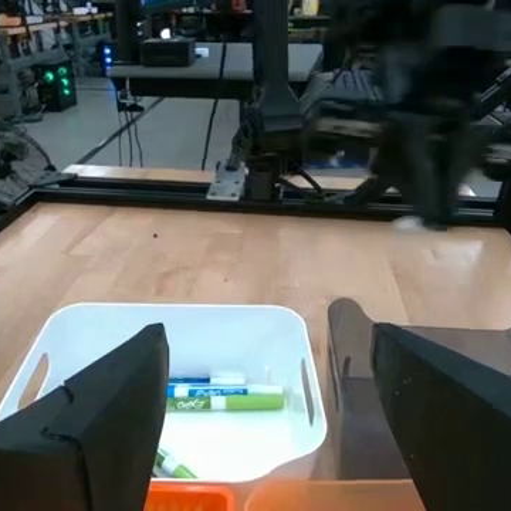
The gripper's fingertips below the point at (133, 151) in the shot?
Yes.
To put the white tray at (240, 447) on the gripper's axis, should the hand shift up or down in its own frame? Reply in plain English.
Move the gripper down.
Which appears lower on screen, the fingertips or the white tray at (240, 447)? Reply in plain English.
The white tray at (240, 447) is lower in the picture.
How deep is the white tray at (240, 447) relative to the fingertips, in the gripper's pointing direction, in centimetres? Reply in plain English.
17.5 centimeters more.
